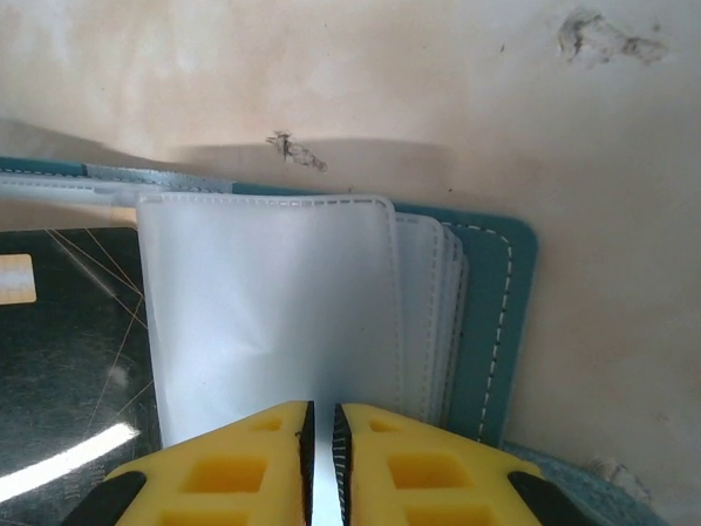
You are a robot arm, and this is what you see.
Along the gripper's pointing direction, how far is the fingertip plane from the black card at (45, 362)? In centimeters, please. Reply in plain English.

The along-axis distance from the fingertips to the black card at (45, 362) works out to 1.2 centimeters.

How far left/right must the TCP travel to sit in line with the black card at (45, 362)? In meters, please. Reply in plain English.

The left/right gap between the gripper fingers and the black card at (45, 362) measures 0.063 meters to the left.

